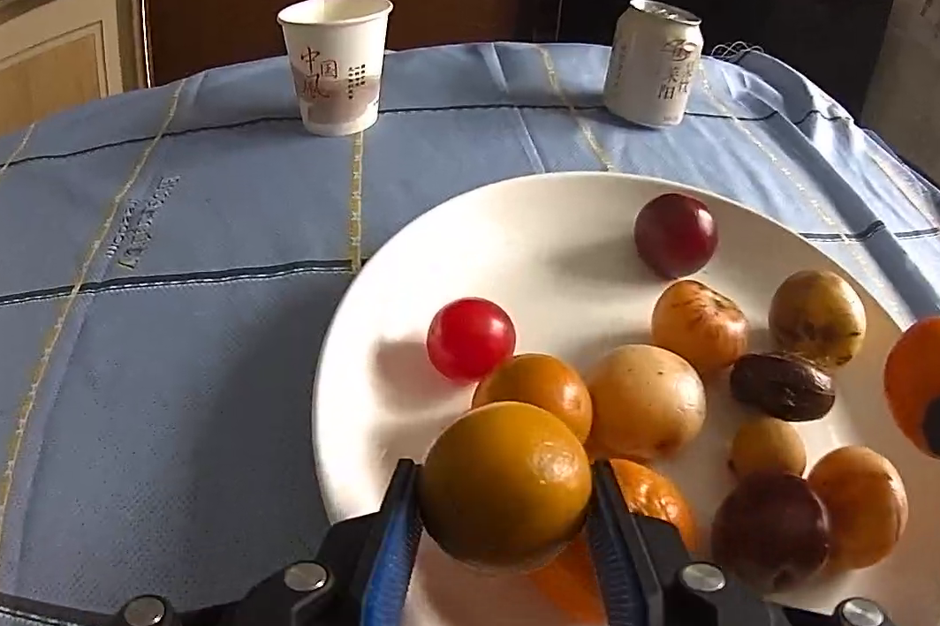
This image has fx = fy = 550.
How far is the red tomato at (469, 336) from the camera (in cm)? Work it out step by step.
Real span ≈ 3.1 cm
Opposite edges: (434, 367), (502, 309)
Span in the image = √((502 - 434)² + (367 - 309)²) = 89 px
Distance from the camera = focal length · real span / span in the image = 550 · 3.1 / 89 = 19.2 cm
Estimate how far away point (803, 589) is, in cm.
15.5
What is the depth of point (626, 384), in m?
0.173
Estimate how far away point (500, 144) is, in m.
0.338
